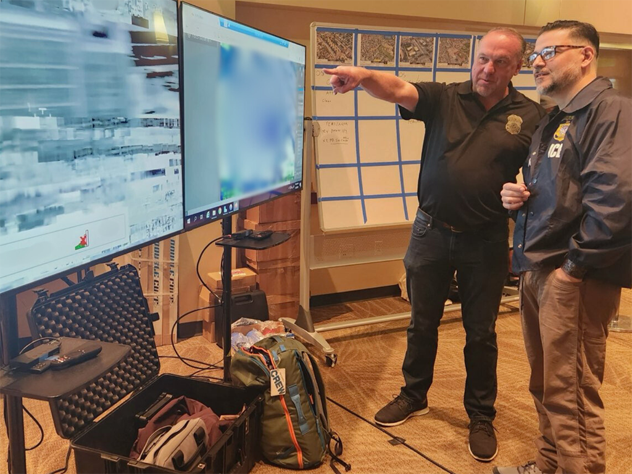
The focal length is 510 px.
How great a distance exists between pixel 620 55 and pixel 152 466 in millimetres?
5059

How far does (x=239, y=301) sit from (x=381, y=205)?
1.01 metres

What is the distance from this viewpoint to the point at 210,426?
177 centimetres

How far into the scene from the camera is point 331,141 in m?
2.86

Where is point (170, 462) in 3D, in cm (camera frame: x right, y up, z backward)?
(-44, -68, -155)

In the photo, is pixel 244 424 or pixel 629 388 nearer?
pixel 244 424

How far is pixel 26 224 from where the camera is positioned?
105cm

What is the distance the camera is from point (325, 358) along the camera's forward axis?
2.80 metres

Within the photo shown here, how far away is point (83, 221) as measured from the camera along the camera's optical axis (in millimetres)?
1202

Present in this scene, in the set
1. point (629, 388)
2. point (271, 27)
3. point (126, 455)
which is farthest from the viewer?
point (271, 27)

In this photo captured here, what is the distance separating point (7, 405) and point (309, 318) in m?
1.99

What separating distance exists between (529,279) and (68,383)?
141cm

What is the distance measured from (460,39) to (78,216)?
8.64 feet

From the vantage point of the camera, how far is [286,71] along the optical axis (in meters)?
2.20

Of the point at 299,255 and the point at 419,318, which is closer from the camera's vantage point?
the point at 419,318

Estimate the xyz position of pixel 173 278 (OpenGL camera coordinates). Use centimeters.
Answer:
(-83, -24, -296)

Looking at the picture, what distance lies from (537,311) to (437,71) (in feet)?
5.99

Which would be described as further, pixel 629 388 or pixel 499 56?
pixel 629 388

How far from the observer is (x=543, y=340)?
1646 mm

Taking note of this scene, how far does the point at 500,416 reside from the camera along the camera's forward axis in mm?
2338

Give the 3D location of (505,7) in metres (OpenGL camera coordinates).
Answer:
(1.37, 1.65, -3.68)

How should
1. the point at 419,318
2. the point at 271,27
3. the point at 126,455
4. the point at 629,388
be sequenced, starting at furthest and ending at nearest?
the point at 271,27 > the point at 629,388 > the point at 419,318 > the point at 126,455

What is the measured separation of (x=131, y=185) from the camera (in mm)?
1378
